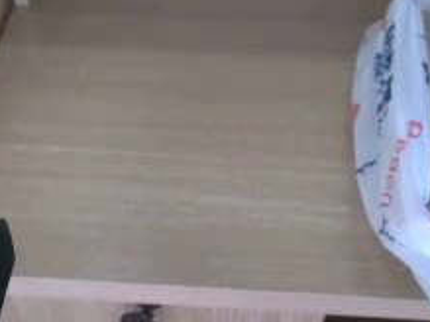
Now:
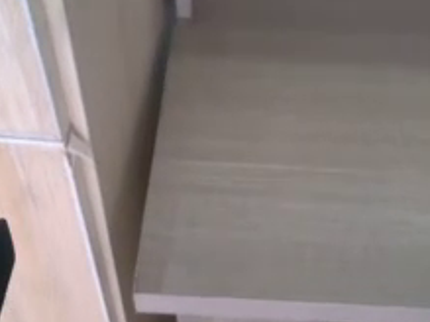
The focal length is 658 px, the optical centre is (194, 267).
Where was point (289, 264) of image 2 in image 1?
[70, 242]
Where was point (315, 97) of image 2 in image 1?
[133, 82]
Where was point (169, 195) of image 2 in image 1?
out of view
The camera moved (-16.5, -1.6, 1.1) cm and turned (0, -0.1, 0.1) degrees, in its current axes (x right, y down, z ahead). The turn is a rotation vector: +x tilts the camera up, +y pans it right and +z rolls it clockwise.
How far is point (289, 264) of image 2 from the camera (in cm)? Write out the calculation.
In image 1: (70, 242)
Lens distortion: small
With the camera's turn undone = (70, 242) rotated by (0, 0.1, -0.1) degrees = (71, 242)
Parallax in x = 71 - 289 = -218 px
Pixels from centre = 71 - 194 = -123 px
Depth = (focal length · move right - pixels from centre · move ahead) / parallax = (658 · (-16.5) - (-123) · 1.1) / (-218) = (-10857 - (-135.3)) / (-218) = -10721.7 / (-218) = 49.2 cm
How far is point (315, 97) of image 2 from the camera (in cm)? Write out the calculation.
In image 1: (133, 82)
Lens distortion: small
With the camera's turn undone = (133, 82) rotated by (0, 0.1, -0.1) degrees = (134, 82)
Parallax in x = 134 - 315 = -181 px
Pixels from centre = 134 - 194 = -60 px
Depth = (focal length · move right - pixels from centre · move ahead) / parallax = (658 · (-16.5) - (-60) · 1.1) / (-181) = (-10857 - (-66)) / (-181) = -10791 / (-181) = 59.6 cm
